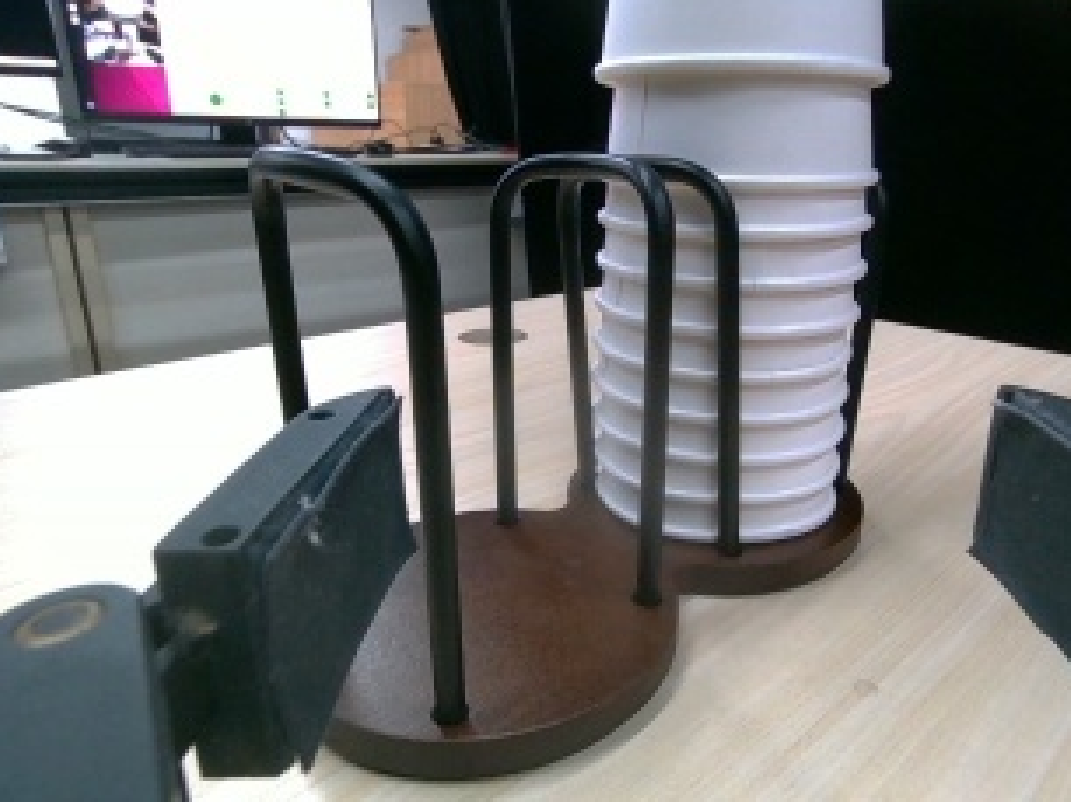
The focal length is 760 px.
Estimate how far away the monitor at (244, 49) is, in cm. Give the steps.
Physical size ≈ 62.4 cm
Opposite edges: (68, 49), (376, 49)
Apparent size = 376 − 68 = 308 px
Depth = focal length × physical size / apparent size = 760 × 62.4 / 308 = 154.0 cm
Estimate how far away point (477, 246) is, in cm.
186.5
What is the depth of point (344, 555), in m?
0.078
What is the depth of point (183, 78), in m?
1.573
